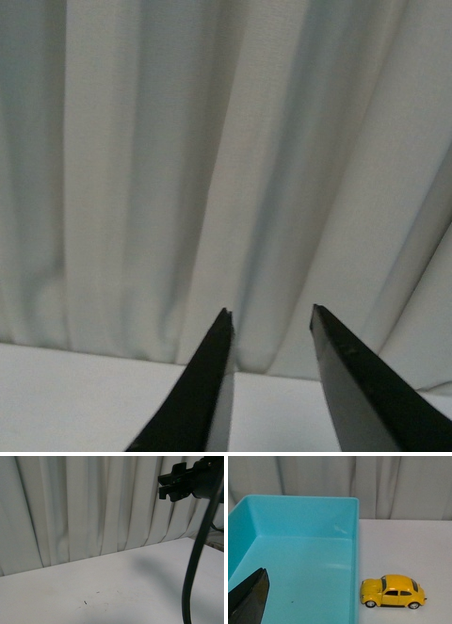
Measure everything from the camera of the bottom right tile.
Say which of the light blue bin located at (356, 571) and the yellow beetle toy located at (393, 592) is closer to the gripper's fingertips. the light blue bin
